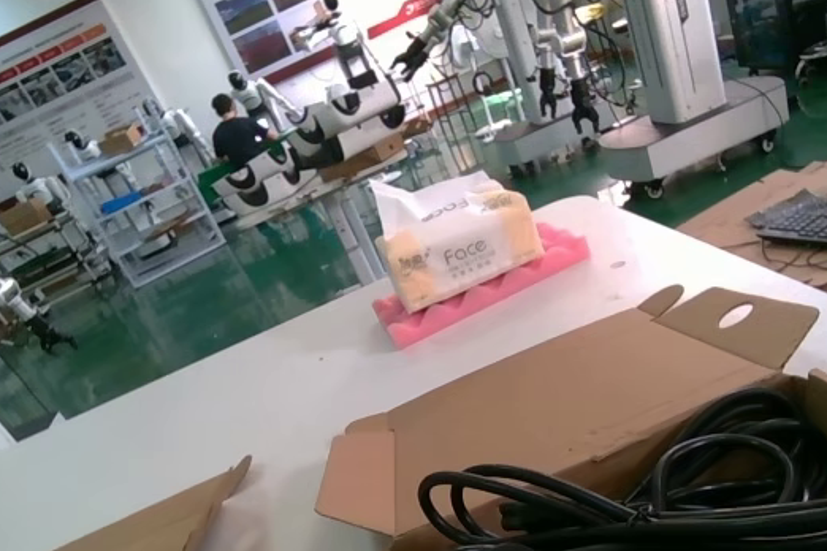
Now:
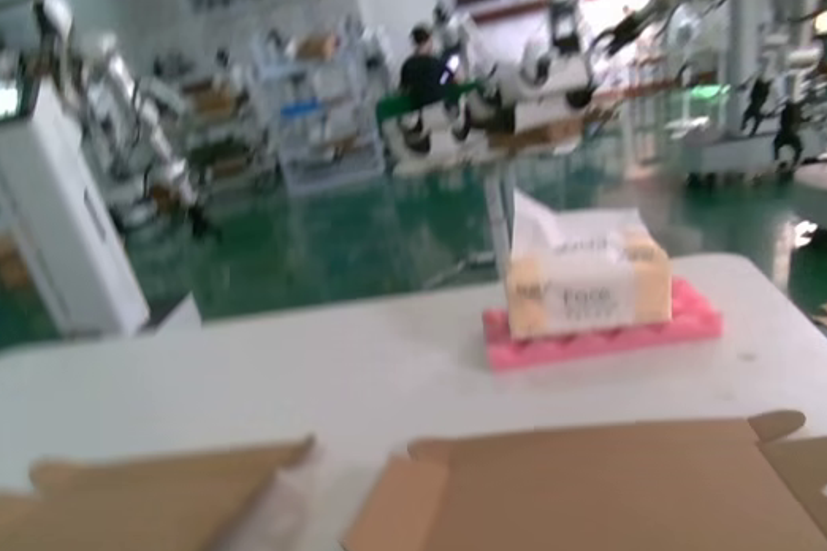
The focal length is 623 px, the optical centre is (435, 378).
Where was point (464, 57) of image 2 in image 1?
[272, 115]
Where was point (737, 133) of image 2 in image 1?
[540, 121]
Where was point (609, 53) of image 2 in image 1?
[406, 79]
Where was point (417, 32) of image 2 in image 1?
[218, 104]
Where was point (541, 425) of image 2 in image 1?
[462, 373]
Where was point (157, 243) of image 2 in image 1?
[0, 378]
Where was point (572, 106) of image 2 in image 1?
[390, 126]
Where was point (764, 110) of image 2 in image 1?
[556, 92]
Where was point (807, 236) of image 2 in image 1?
[626, 193]
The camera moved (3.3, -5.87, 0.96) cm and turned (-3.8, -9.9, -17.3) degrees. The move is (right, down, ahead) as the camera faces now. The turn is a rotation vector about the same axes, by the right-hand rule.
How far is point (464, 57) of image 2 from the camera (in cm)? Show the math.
Same point in image 1: (272, 115)
Lens distortion: small
Without the rotation = (272, 115) rotated by (3.8, 9.9, 17.3) degrees = (470, 49)
Shift in y = 49 - 57 = -8 px, too small to triangulate
Depth ≈ 511.9 cm
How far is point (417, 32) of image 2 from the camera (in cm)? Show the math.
Same point in image 1: (218, 104)
Lens distortion: small
Without the rotation = (218, 104) rotated by (3.8, 9.9, 17.3) degrees = (422, 27)
Shift in x = 422 - 417 = 5 px, too small to triangulate
Depth ≈ 489.4 cm
